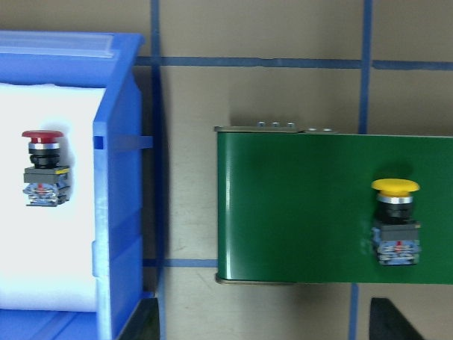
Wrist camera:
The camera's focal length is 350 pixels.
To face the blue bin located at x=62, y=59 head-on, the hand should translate 7.4 in to the left and 6.1 in up.
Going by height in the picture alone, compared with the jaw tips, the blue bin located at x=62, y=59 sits higher.
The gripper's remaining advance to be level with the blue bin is 7.6 in.
